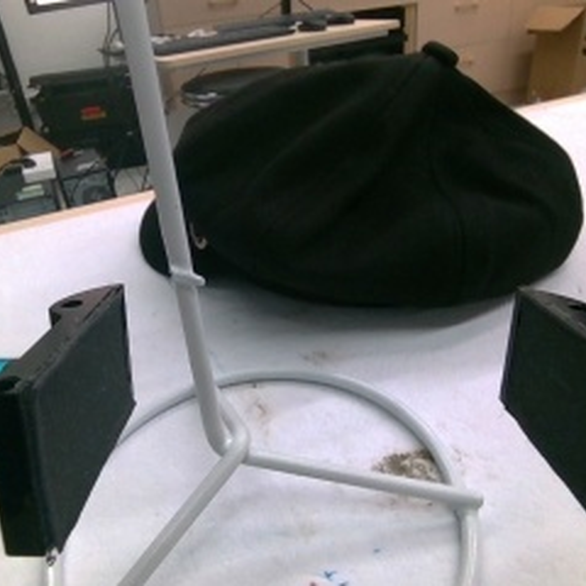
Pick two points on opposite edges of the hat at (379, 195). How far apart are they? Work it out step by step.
Actual span ≈ 12.5 cm
Edge pixels: (356, 60), (399, 303)
Span in pixels = √((399 - 356)² + (303 - 60)²) = 247 px
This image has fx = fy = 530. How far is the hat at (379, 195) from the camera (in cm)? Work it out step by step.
Depth = focal length × actual span / span in pixels = 530 × 12.5 / 247 = 26.8 cm
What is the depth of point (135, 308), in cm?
30.4
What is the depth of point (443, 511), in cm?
17.2
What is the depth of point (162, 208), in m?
0.13
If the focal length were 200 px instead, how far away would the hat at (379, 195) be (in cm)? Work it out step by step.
Depth = focal length × actual span / span in pixels = 200 × 12.5 / 247 = 10.1 cm
